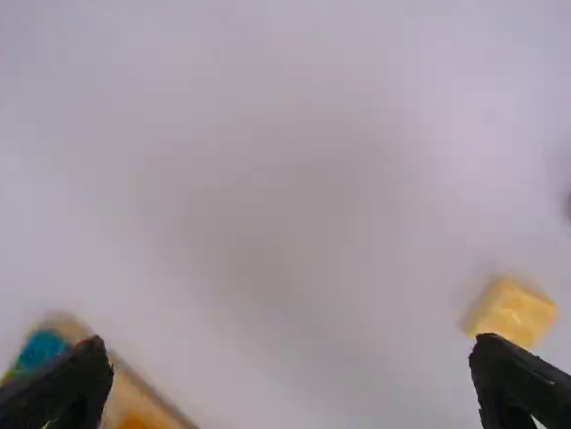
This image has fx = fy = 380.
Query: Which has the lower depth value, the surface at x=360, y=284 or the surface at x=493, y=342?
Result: Should be the surface at x=493, y=342.
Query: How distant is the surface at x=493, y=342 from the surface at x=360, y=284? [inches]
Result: About 7.0 inches.
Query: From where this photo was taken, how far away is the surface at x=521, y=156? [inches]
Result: It's 8.5 inches away.
